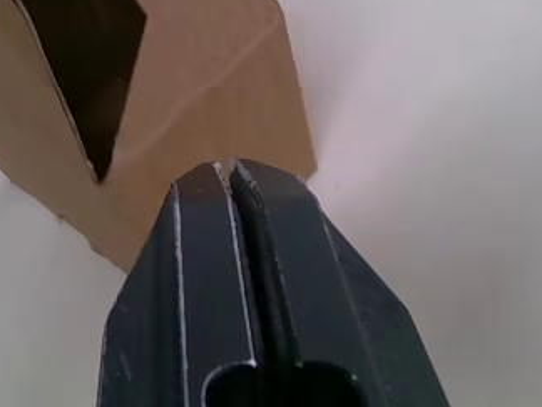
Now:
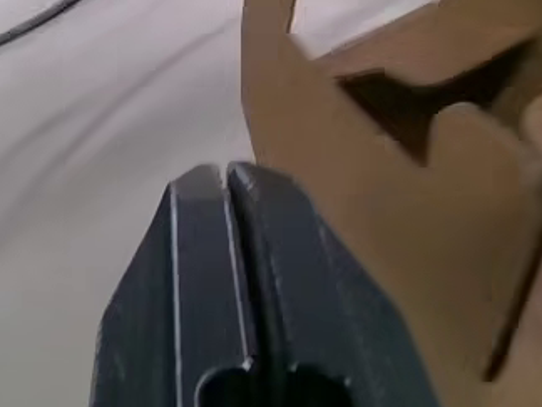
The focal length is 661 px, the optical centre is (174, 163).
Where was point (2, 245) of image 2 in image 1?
out of view
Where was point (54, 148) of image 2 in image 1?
out of view
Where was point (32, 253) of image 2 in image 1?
out of view
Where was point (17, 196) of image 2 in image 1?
out of view
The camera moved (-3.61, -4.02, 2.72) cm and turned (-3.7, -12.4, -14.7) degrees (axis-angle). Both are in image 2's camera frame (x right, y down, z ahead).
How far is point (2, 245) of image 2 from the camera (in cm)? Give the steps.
In image 1: out of view, so can't triangulate
Estimated depth ≈ 27.6 cm
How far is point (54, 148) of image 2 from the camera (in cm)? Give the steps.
In image 1: out of view, so can't triangulate
Estimated depth ≈ 30.3 cm
